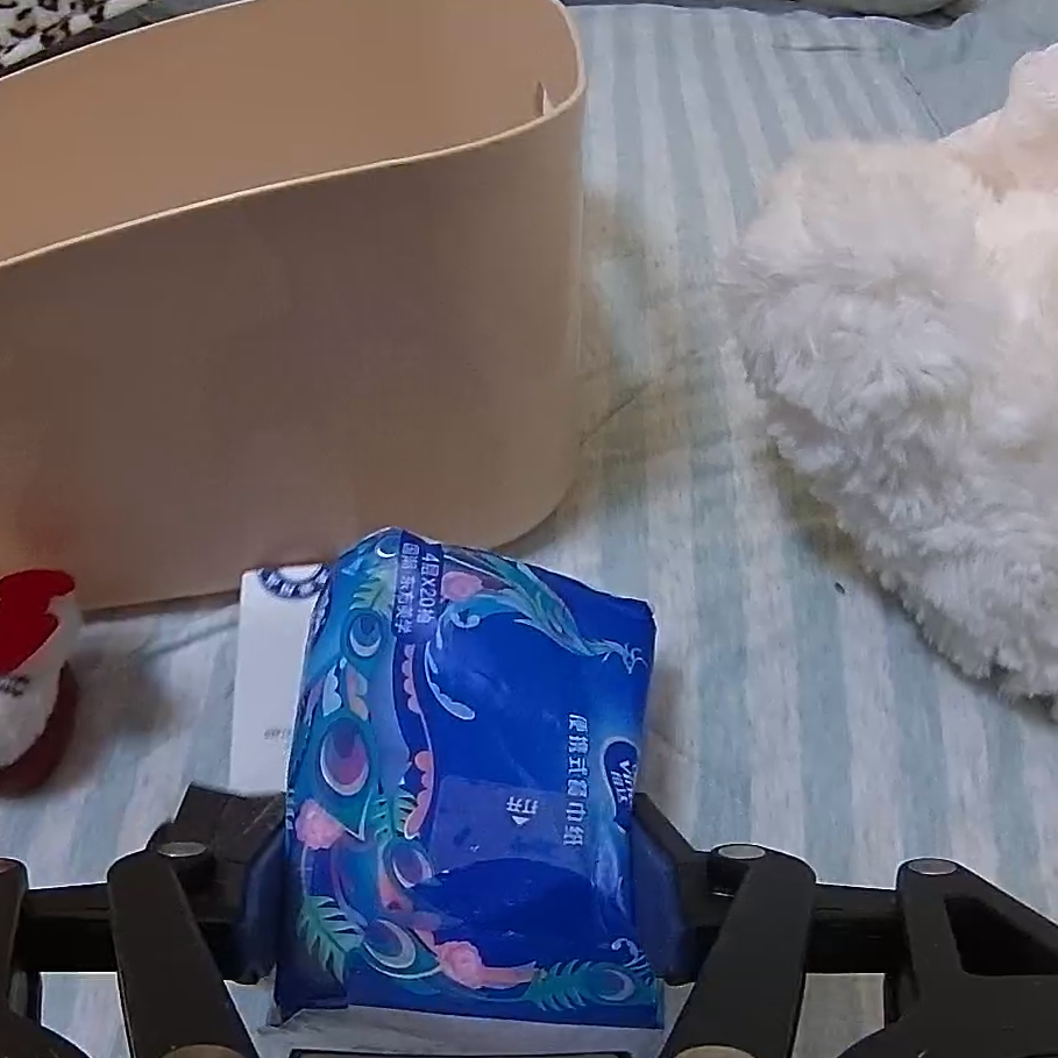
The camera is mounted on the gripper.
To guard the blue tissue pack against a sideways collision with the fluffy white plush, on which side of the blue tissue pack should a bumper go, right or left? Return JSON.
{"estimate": "right"}

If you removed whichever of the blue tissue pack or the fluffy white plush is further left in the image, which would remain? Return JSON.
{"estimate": "the fluffy white plush"}

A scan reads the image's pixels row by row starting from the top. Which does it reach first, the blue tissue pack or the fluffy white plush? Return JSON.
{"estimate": "the fluffy white plush"}

